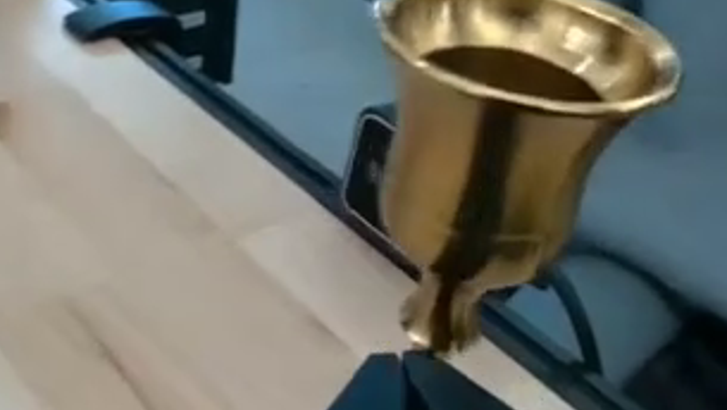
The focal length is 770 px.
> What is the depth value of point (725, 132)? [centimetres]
Point (725, 132) sits about 56.4 cm away.
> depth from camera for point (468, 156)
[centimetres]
Point (468, 156) sits about 9.0 cm away.
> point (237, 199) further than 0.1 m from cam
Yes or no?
yes
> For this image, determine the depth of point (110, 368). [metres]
Around 0.236 m.
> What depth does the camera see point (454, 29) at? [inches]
About 4.1 in from the camera.
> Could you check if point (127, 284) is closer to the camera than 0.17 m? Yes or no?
no
